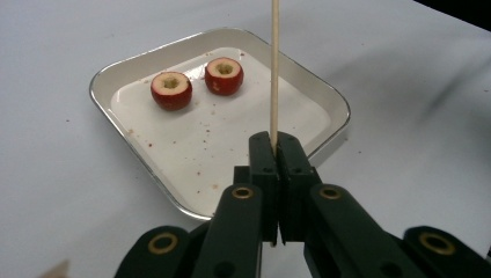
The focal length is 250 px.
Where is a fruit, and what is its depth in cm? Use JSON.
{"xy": [170, 87], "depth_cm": 19.0}
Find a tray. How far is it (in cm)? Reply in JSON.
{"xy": [188, 141], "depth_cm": 17.2}
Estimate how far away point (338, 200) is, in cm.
6.5
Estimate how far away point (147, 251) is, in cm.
5.3
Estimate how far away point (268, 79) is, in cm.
22.5
